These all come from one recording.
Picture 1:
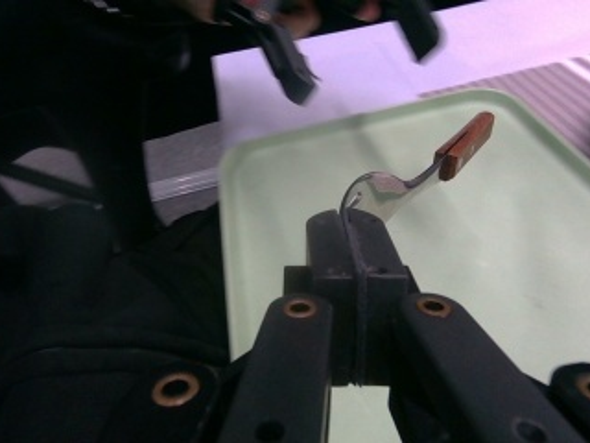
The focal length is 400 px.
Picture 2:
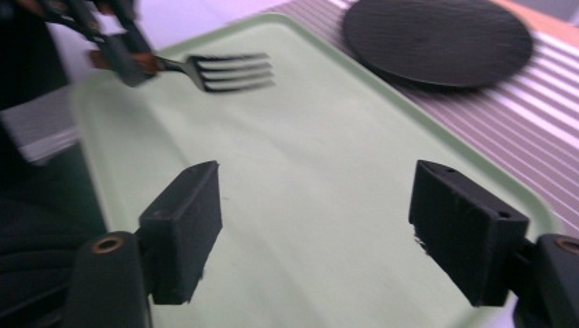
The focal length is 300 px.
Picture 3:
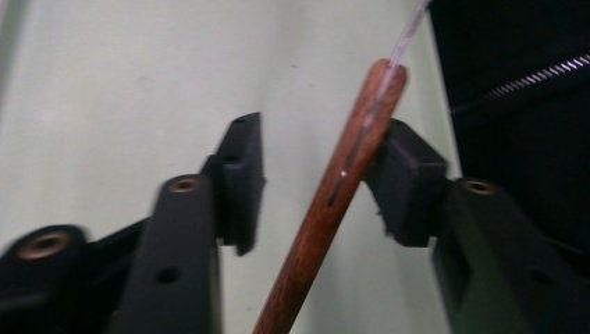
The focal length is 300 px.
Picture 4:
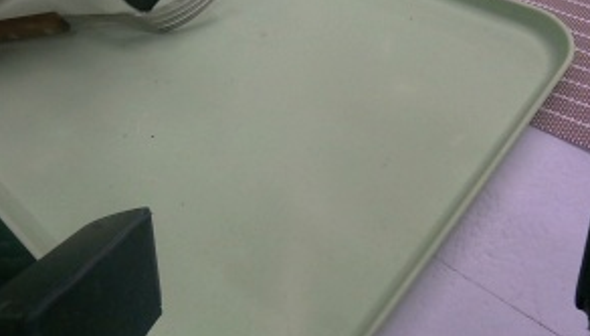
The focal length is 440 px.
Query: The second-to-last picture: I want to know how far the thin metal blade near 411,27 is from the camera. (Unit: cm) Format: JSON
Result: {"result_cm": 18}
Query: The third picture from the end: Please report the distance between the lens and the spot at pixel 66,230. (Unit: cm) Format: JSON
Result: {"result_cm": 22}
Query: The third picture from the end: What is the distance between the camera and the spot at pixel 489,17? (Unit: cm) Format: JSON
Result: {"result_cm": 35}
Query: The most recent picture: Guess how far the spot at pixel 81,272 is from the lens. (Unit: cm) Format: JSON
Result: {"result_cm": 7}
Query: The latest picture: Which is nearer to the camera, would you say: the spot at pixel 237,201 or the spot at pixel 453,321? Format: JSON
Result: {"result": "spot at pixel 453,321"}
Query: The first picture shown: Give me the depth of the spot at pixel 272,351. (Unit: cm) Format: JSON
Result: {"result_cm": 6}
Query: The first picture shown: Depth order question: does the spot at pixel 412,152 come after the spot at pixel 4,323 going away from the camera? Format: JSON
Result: {"result": true}
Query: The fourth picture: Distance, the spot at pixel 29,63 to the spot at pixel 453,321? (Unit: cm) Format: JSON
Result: {"result_cm": 31}
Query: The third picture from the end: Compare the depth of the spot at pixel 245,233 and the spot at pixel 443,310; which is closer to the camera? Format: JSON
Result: {"result": "spot at pixel 443,310"}
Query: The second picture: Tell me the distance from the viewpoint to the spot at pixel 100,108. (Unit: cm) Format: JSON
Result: {"result_cm": 30}
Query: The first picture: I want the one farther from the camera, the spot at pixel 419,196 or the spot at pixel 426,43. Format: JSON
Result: {"result": "spot at pixel 419,196"}
